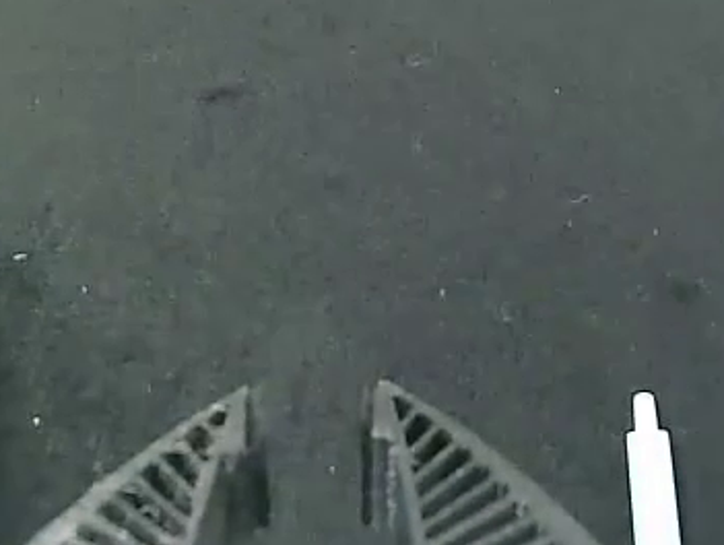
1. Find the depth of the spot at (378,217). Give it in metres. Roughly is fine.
about 0.30 metres
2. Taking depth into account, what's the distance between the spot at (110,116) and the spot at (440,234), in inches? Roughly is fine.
about 5 inches
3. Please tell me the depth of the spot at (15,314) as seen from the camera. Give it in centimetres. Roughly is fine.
about 29 centimetres
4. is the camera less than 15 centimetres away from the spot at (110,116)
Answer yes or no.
no
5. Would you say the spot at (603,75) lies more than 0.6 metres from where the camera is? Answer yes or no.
no
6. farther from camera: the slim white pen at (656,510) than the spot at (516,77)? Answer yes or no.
no
